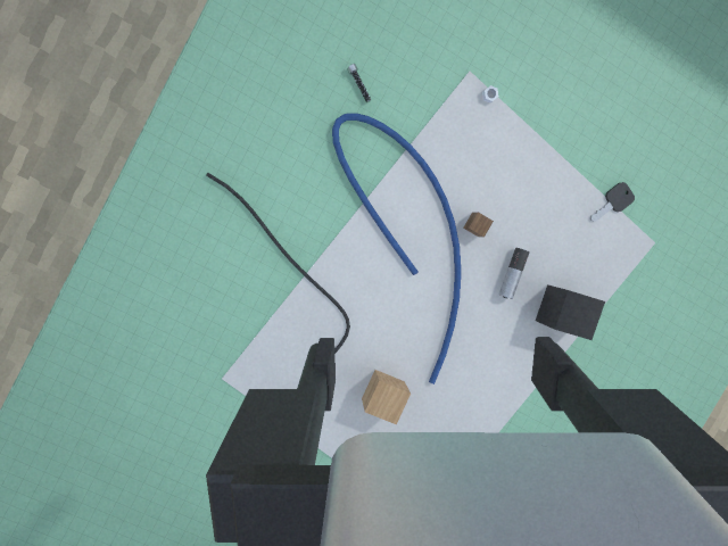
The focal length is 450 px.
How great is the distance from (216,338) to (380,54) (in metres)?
0.313

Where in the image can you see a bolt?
[358,81]

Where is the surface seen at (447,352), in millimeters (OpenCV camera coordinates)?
(85, 81, 456)

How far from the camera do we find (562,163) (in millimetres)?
447

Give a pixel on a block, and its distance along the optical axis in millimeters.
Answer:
(478, 224), 427 millimeters

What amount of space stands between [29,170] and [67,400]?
30.73 inches

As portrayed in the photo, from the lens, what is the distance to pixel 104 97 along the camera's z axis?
0.968 metres

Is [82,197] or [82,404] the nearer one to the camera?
[82,404]

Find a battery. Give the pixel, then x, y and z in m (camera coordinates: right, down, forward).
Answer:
(513, 273), at (0.147, 0.001, 0.440)

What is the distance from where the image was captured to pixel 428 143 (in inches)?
17.01

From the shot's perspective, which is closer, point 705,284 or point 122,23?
point 705,284

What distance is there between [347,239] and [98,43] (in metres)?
0.886

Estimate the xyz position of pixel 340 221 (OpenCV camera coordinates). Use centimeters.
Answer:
(-2.3, -5.0, 43.4)

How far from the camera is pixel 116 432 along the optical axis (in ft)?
1.426

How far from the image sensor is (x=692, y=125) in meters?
0.457

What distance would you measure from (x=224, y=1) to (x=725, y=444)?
1534mm

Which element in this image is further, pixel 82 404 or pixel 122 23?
pixel 122 23

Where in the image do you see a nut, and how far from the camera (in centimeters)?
(494,91), 42.9 centimeters

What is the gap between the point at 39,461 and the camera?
0.430 meters

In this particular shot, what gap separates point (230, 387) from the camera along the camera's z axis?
441 millimetres

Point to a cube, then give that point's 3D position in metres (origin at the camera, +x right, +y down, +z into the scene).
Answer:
(386,397), at (0.021, 0.117, 0.420)

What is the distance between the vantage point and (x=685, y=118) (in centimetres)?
45.6
